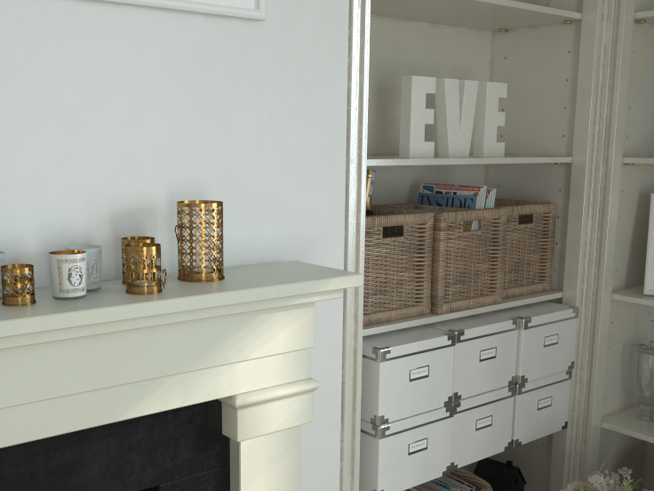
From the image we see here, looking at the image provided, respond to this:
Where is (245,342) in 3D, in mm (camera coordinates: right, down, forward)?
(-147, 174, 1409)

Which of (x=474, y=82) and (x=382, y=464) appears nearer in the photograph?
(x=382, y=464)

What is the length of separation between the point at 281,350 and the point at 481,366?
0.83 m

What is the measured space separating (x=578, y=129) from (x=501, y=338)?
0.68m

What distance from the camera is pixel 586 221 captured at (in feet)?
7.88

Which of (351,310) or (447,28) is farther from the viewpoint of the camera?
(447,28)

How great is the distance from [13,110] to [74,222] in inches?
8.3

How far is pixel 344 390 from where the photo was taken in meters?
1.82

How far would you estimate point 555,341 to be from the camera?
2307mm

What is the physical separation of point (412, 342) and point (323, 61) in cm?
70

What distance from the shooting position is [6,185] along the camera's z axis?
127cm

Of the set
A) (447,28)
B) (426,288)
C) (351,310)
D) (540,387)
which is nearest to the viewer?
(351,310)

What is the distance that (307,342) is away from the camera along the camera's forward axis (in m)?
1.51

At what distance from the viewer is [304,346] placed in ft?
4.92

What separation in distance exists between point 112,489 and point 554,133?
1722 millimetres

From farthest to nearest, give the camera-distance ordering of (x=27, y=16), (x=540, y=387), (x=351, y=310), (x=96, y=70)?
(x=540, y=387)
(x=351, y=310)
(x=96, y=70)
(x=27, y=16)

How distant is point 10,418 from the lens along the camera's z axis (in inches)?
45.4

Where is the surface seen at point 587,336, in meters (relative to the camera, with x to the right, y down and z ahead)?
(0.80, 0.28, 2.44)

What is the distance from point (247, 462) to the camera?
57.9 inches

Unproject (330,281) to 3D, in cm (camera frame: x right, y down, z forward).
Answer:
(1, 7, 145)

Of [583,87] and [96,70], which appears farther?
[583,87]

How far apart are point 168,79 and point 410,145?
0.80 m

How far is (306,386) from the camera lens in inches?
59.5
